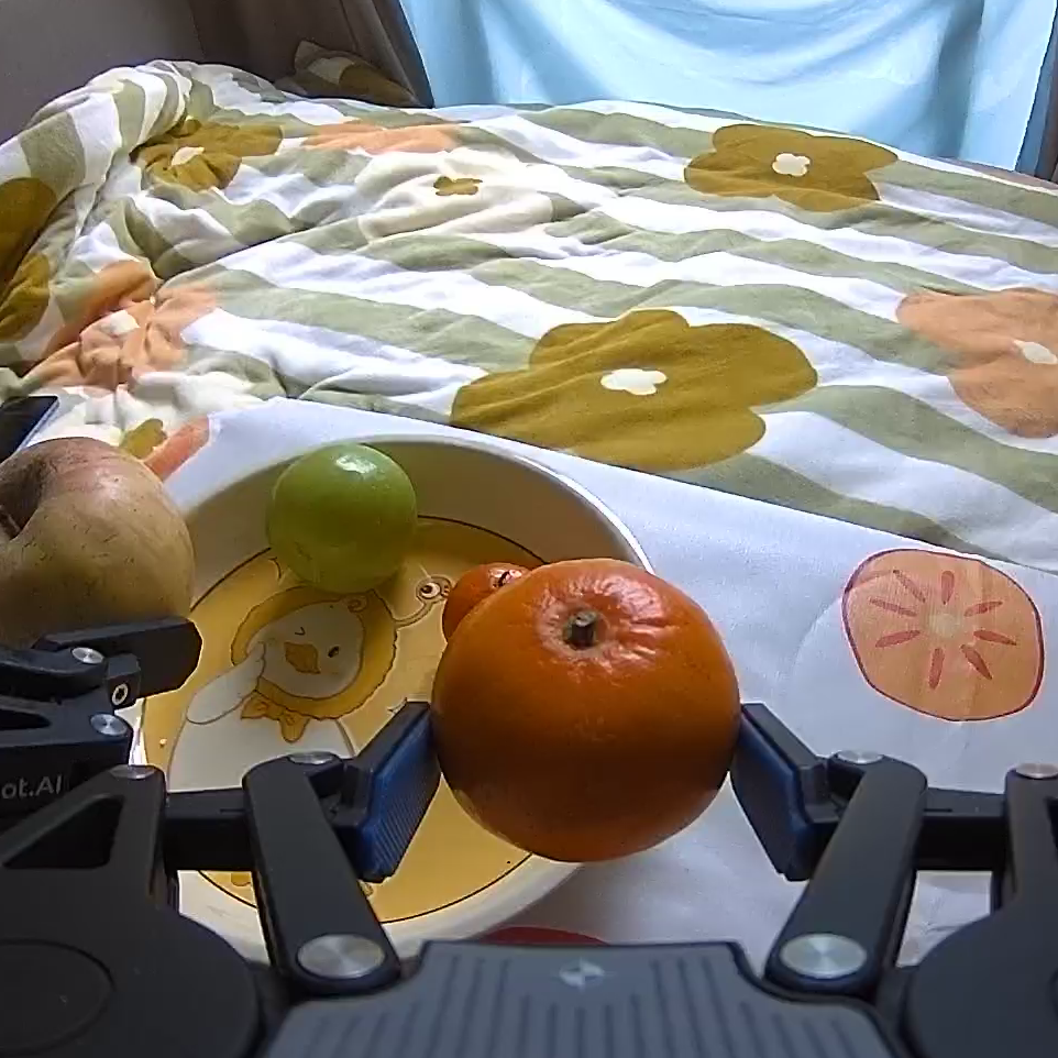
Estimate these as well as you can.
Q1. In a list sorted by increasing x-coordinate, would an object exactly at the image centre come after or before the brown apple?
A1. after

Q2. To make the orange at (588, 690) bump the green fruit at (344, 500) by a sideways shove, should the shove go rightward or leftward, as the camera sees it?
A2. leftward

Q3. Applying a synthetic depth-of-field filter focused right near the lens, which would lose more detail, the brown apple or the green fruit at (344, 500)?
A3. the green fruit

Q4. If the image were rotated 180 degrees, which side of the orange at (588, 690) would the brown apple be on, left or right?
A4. right

